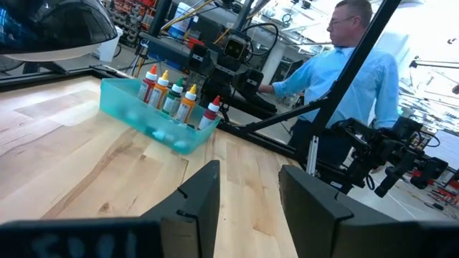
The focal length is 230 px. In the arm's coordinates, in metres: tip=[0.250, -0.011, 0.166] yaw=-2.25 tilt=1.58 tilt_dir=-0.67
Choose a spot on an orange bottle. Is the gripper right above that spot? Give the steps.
Orange bottle: pixel (187, 104)
Going straight down, the gripper lands: below the image
Offset right in the image ≈ -0.073 m
Offset up in the image ≈ 0.380 m
Image right, in the arm's axes = (cos(yaw), sin(yaw)) = (cos(-2.25), sin(-2.25)) = (-0.628, -0.778)
Image up, in the arm's axes = (-sin(yaw), cos(yaw)) = (0.778, -0.628)
Move = offset right × image right + offset up × image up = -0.073 × (-0.628, -0.778) + 0.380 × (0.778, -0.628) = (0.341, -0.182) m
New position = tip + move = (0.250, -0.011) + (0.341, -0.182) = (0.591, -0.193) m
Length of the move = √(0.341² + (-0.182)²) = 0.387 m
Lined up (within 0.02 m)? 0.387 ≥ 0.02, so no
